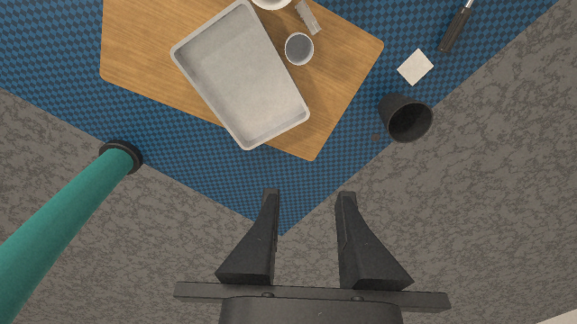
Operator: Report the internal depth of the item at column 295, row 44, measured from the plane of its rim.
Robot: 5.5 centimeters
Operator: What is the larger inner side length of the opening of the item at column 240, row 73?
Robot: 22.8 centimeters
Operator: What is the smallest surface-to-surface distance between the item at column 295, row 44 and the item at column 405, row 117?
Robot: 17.8 centimeters
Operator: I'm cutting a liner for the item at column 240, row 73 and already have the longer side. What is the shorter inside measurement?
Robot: 15.7 centimeters
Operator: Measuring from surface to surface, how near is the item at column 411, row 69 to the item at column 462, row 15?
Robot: 2.0 centimeters
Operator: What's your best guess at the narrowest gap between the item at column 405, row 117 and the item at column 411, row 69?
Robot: 2.5 centimeters
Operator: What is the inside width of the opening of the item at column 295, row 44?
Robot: 4.7 centimeters
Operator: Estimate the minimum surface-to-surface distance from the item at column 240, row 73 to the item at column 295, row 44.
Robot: 1.2 centimeters
